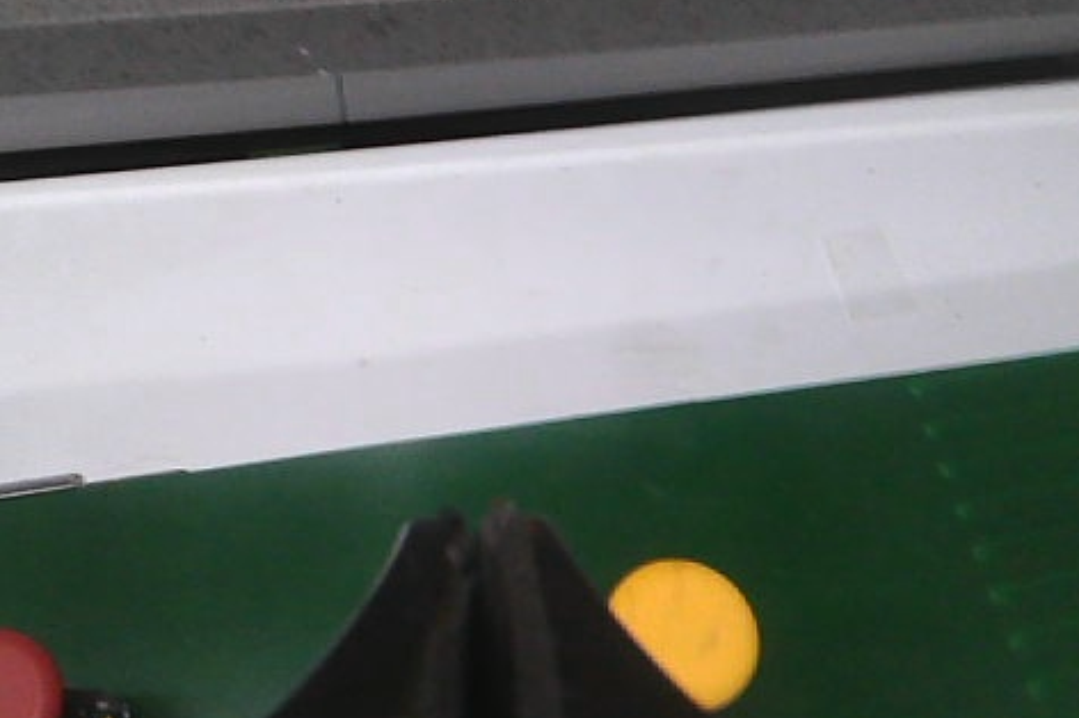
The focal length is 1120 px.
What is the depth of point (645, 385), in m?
0.462
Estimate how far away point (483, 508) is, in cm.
36.5
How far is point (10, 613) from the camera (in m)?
0.347
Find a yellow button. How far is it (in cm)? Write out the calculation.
Position in the image: (689, 616)
Endpoints: (637, 567), (750, 680)
Size in the image = √((750 − 637)² + (680 − 567)²) = 160 px
Actual size ≈ 4.4 cm
Depth = focal length × actual size / size in the image = 1120 × 4.4 / 160 = 30.8 cm
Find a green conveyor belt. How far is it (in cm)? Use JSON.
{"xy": [963, 552], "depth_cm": 36.0}
